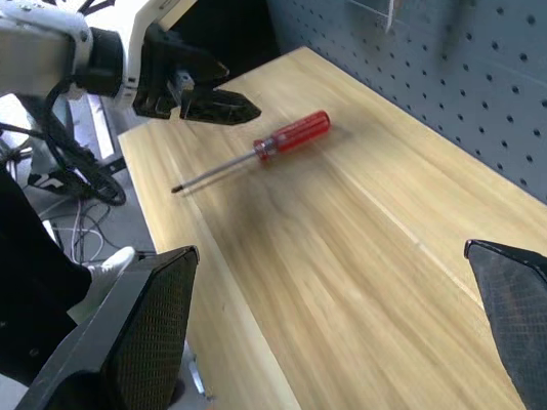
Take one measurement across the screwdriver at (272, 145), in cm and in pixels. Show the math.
Actual span ≈ 18.3 cm
Edge pixels: (174, 193), (328, 118)
Span in pixels = √((328 - 174)² + (193 - 118)²) = 171 px
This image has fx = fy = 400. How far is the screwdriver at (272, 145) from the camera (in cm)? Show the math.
Depth = focal length × actual span / span in pixels = 400 × 18.3 / 171 = 42.8 cm
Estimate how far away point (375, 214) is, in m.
0.350
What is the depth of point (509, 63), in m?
0.284
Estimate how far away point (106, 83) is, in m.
0.303
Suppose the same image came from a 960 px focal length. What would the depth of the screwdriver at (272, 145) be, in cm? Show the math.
Depth = focal length × actual span / span in pixels = 960 × 18.3 / 171 = 102.7 cm
